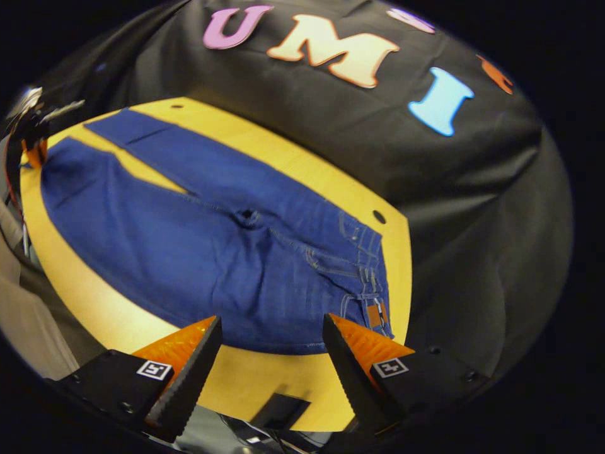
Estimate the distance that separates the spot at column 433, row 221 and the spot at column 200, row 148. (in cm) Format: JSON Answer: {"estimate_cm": 84.9}
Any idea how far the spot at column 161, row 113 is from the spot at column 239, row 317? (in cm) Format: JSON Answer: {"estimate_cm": 69.4}
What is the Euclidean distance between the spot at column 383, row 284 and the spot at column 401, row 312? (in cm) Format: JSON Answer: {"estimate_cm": 8.9}
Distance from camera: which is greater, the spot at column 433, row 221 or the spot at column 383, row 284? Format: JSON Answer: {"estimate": "spot at column 433, row 221"}
